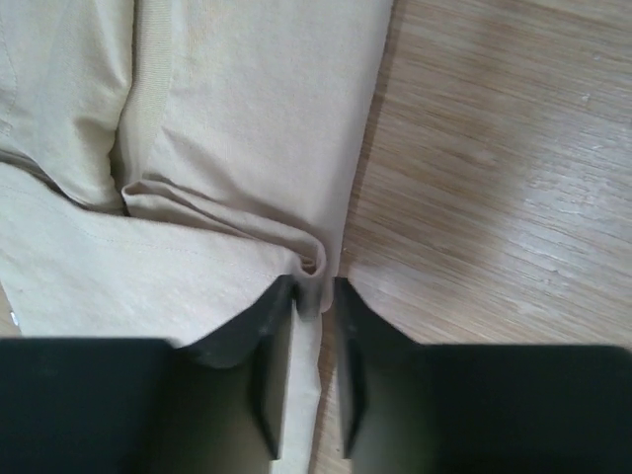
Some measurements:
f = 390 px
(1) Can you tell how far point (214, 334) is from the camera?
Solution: 8.7 centimeters
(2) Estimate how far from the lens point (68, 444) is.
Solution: 3.0 centimeters
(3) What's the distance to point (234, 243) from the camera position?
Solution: 16.7 centimeters
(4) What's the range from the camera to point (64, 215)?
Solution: 20.4 centimeters
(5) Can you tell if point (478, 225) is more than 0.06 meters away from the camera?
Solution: yes
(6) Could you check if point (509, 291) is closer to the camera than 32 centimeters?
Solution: yes
